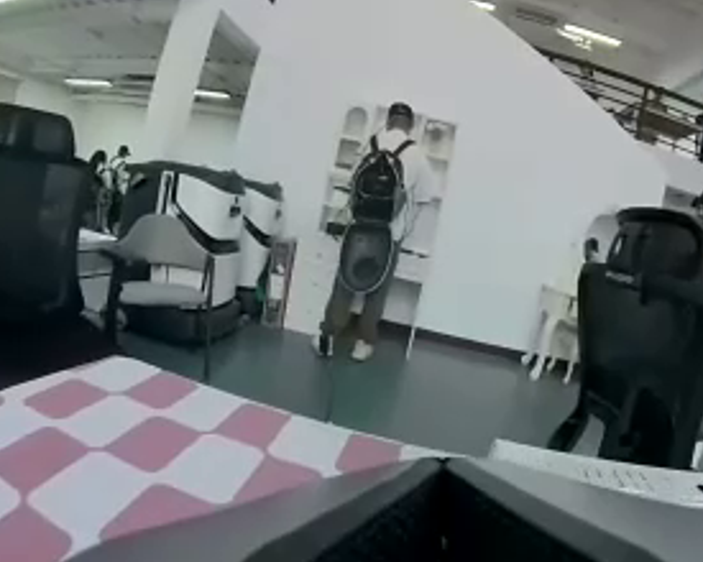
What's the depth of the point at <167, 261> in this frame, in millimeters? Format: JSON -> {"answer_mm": 2071}
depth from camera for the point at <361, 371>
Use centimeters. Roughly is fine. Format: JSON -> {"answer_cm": 248}
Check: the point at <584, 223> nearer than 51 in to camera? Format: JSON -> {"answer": false}
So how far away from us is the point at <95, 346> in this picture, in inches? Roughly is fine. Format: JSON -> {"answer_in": 45}
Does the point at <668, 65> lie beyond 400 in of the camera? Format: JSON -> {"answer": false}
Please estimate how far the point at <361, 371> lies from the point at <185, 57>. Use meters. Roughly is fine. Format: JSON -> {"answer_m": 2.56}
